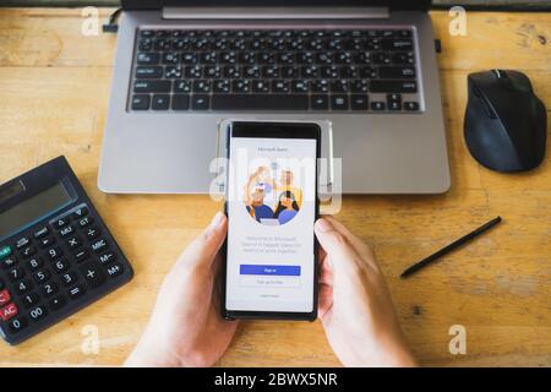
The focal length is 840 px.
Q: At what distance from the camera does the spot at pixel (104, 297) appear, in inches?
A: 29.3
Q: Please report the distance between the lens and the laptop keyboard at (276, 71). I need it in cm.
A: 80.5
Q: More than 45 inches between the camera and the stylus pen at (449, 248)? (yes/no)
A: No
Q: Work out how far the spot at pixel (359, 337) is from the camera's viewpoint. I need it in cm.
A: 70.6
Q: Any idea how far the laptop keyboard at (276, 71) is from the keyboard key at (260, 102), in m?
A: 0.035
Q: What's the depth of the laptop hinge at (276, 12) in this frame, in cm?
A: 83.0
